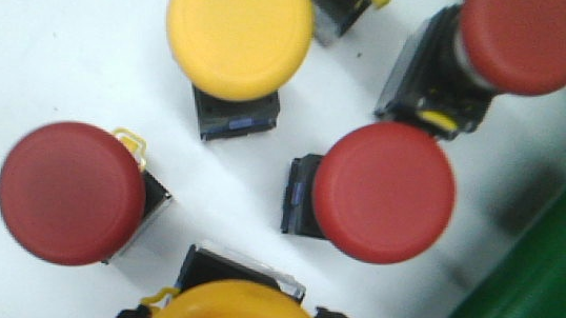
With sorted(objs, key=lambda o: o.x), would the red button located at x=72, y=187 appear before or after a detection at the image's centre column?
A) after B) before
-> B)
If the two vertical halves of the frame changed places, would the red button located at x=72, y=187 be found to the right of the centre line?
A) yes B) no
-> A)
